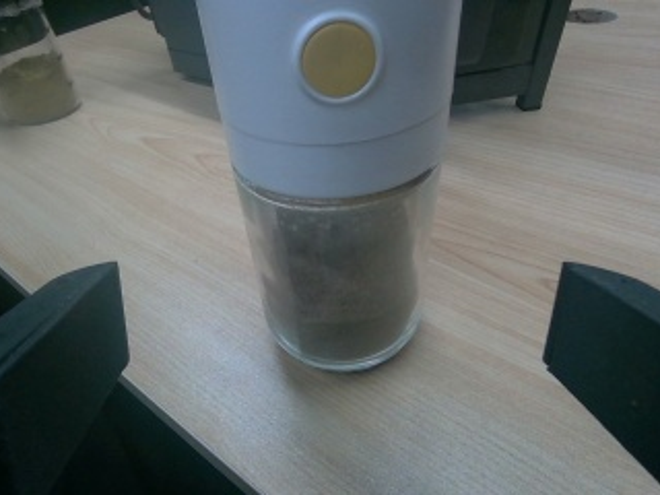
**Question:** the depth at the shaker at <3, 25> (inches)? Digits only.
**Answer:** 13

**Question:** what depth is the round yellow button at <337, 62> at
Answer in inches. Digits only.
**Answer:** 3

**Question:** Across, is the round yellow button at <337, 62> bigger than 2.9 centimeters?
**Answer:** No

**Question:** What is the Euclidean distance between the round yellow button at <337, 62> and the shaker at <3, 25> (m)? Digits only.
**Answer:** 0.34

